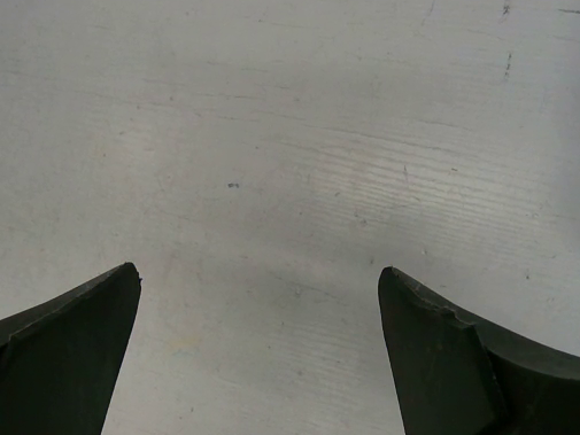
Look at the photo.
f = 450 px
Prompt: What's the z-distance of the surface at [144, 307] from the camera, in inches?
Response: 11.7 inches

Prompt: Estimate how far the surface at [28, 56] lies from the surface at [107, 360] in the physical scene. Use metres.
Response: 0.289 metres

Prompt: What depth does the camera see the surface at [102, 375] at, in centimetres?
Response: 11.8 centimetres

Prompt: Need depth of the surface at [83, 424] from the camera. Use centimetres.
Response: 10.6 centimetres

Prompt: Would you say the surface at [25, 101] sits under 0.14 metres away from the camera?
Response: no

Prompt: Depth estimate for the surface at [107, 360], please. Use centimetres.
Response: 12.2 centimetres

